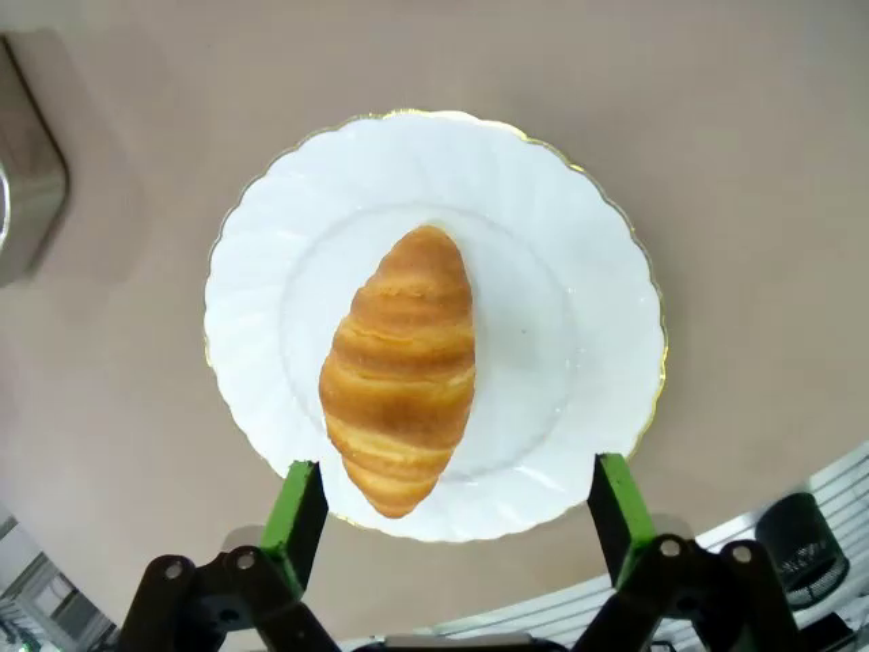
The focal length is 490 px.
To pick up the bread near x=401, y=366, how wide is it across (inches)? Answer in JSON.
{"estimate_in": 2.5}
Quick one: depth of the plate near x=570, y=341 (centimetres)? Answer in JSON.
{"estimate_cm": 21.1}
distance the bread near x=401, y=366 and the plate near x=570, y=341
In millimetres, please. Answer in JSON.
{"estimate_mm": 76}
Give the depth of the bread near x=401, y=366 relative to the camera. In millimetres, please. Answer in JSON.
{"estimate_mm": 192}
